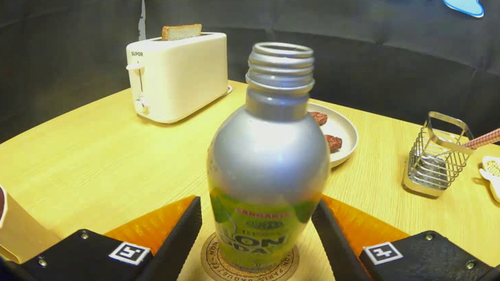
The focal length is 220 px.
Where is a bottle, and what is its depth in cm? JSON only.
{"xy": [269, 147], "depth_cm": 8.7}
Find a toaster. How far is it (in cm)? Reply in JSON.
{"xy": [179, 68], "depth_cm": 37.5}
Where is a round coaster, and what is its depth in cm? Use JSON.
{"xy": [236, 279], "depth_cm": 13.7}
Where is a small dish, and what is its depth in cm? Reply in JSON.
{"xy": [339, 127], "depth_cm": 35.3}
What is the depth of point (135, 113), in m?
0.44
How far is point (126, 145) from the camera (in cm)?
32.9
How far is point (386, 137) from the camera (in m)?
0.35
